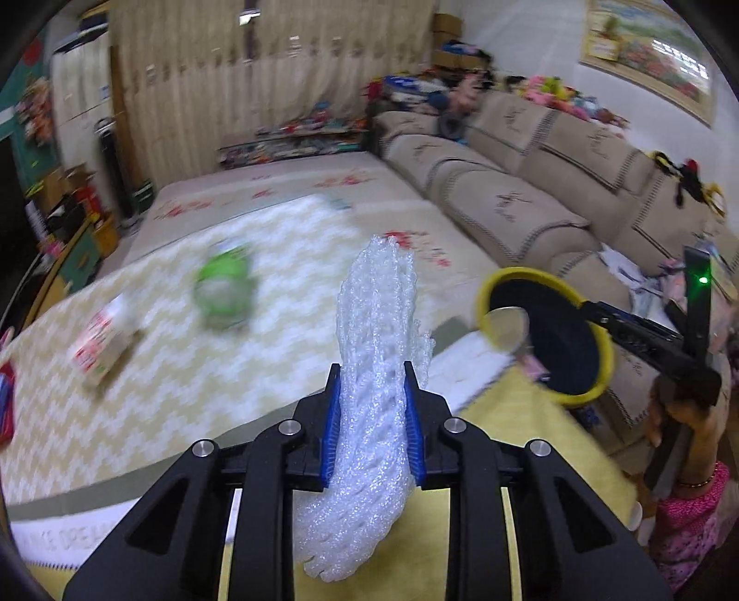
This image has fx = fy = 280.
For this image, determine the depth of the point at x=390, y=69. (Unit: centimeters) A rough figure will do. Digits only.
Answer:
200
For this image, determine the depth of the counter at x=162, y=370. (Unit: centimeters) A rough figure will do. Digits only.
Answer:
19
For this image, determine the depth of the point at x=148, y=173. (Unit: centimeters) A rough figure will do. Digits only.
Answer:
180
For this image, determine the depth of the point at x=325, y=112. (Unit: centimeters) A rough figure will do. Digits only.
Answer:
213
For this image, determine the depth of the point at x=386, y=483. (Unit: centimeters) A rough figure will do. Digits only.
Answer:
7
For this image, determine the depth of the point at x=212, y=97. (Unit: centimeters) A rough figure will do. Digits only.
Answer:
169
